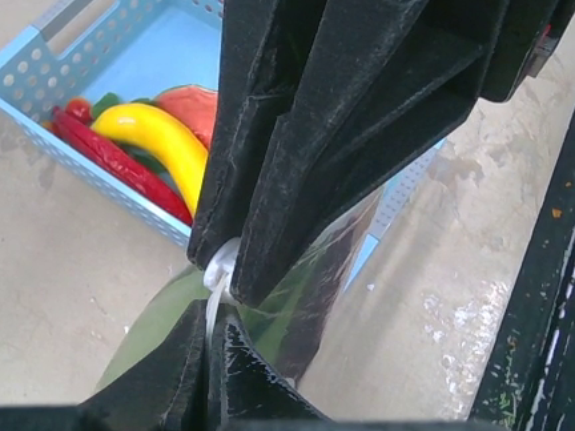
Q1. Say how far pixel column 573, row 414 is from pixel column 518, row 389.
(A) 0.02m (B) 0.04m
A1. (B) 0.04m

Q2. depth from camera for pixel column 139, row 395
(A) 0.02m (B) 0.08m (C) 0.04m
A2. (B) 0.08m

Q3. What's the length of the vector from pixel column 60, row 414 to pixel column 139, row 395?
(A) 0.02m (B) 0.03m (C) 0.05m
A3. (C) 0.05m

